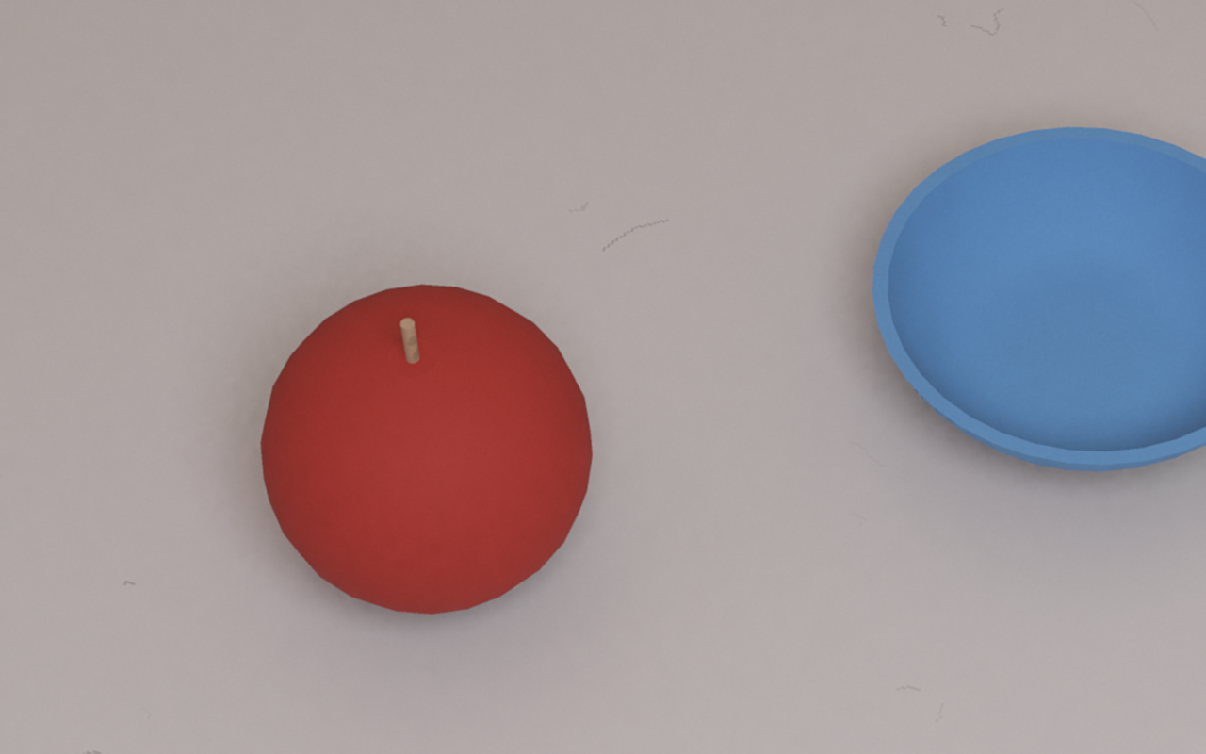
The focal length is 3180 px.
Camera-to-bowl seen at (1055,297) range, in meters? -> 0.642 metres
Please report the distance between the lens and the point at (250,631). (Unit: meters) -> 0.608 metres
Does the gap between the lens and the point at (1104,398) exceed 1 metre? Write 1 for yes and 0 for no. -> 0
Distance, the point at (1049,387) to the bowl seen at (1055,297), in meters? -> 0.023 metres
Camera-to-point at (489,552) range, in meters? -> 0.575 metres
